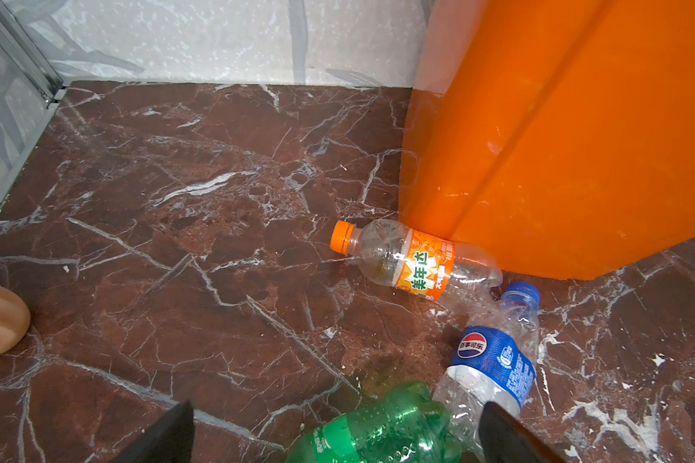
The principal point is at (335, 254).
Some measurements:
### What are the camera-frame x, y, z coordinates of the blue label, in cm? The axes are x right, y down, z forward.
(12.7, 7.4, 23.7)

